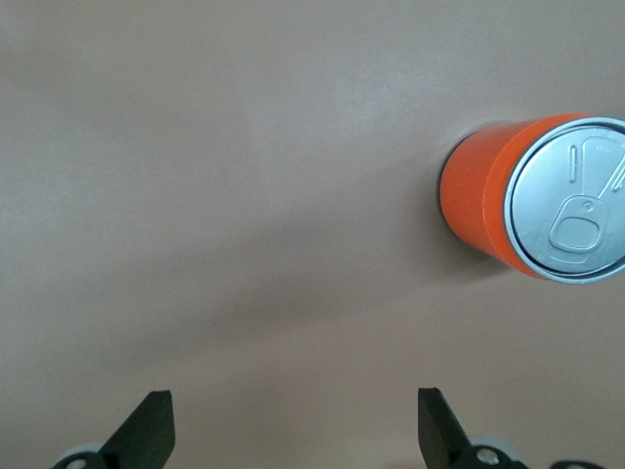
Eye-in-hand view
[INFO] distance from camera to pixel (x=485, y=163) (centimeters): 45.9
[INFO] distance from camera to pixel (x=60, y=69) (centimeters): 58.7
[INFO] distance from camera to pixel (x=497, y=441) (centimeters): 67.4
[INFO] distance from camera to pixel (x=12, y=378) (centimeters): 67.6
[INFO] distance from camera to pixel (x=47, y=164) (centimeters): 61.2
